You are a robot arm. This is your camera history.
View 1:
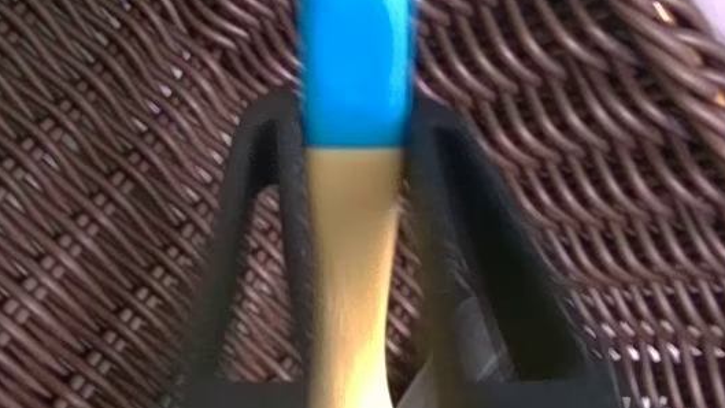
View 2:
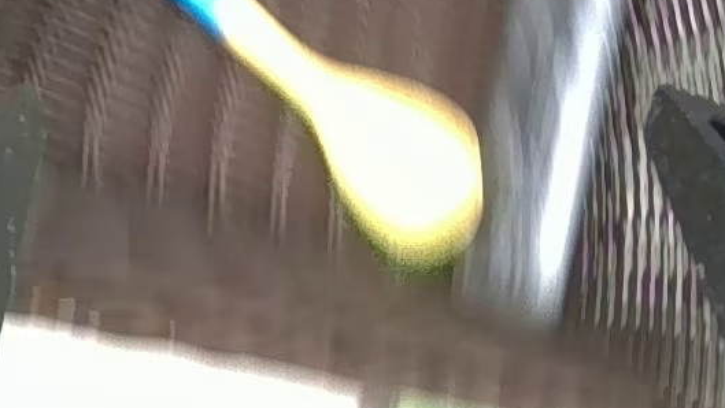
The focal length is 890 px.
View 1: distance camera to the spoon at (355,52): 0.119 m
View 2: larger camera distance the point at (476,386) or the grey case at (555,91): the grey case at (555,91)
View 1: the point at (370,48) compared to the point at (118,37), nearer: the point at (370,48)
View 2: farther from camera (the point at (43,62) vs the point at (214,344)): the point at (43,62)
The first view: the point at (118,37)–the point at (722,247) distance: 0.144 m
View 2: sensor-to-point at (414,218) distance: 0.313 m
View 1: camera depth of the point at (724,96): 0.179 m
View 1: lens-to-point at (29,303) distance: 0.189 m
